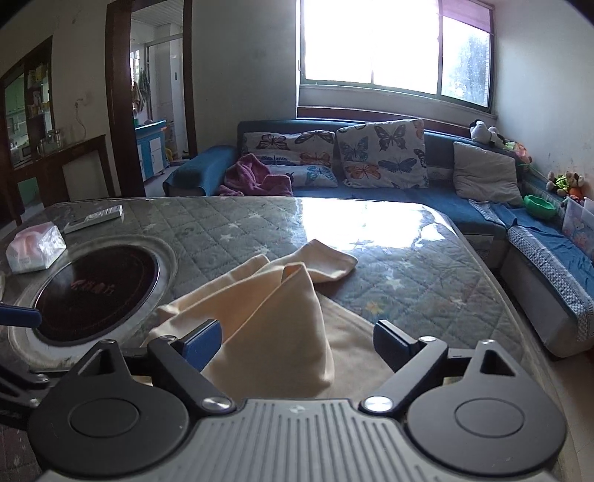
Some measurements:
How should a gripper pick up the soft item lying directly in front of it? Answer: Pinch a raised fold and lift gently.
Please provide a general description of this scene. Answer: The photo shows a lived-in room viewed from just behind a dark gripper, with a covered table in the foreground. Seating stands along the far side beneath a bright window. Open doorways on the left lead to other areas.
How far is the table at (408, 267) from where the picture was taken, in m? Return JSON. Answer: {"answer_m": 0.37}
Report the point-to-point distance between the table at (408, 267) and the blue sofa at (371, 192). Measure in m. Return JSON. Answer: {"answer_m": 1.27}
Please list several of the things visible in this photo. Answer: Sofa, cushions, table, cloth, window, stuffed toys, green bowl.
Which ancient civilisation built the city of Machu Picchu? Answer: Machu Picchu was built by the Inca civilisation.
